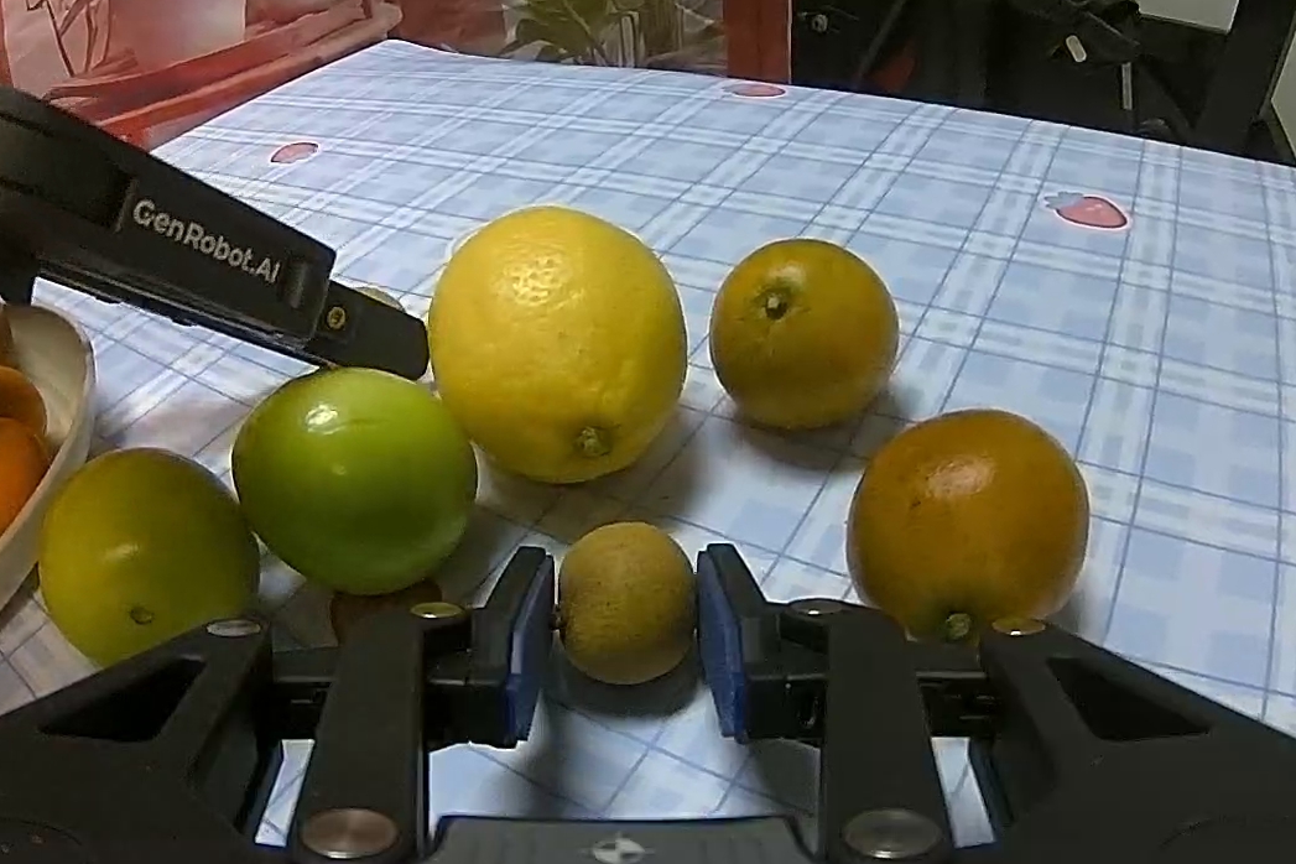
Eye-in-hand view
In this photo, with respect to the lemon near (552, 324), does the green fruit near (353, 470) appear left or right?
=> left
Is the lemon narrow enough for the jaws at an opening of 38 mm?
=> No
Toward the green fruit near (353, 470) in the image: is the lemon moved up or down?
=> down
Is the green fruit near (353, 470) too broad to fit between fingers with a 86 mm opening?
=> No
